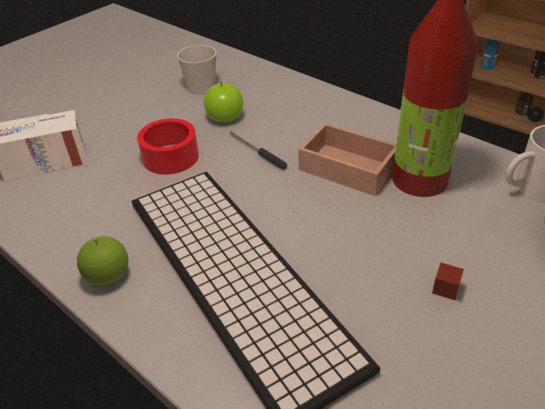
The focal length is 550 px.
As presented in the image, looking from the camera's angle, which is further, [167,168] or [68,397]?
[68,397]

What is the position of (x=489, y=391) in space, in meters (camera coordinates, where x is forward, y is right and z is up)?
(0.605, 0.237, -0.204)

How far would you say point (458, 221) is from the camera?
2.649 ft

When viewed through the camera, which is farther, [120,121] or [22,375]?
[22,375]

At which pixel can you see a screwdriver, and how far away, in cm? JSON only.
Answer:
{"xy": [266, 155], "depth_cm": 93.1}

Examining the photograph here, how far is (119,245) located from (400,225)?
1.301 feet

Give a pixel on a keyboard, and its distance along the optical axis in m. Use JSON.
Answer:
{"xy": [254, 298], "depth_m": 0.697}

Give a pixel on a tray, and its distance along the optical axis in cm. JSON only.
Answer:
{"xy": [349, 152], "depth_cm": 94.2}

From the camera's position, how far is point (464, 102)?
29.96 inches

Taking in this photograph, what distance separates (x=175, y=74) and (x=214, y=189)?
1.400ft

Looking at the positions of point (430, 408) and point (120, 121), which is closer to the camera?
point (430, 408)

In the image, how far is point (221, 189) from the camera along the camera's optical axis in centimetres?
86.3

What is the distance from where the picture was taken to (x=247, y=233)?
783mm

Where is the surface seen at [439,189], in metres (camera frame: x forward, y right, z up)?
(0.847, 0.255, 0.023)

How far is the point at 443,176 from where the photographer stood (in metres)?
0.83

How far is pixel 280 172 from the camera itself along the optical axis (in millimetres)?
913

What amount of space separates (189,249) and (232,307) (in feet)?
0.40

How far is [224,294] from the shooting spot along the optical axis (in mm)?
700

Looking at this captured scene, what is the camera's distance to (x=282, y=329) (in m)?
0.66

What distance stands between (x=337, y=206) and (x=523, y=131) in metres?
1.52
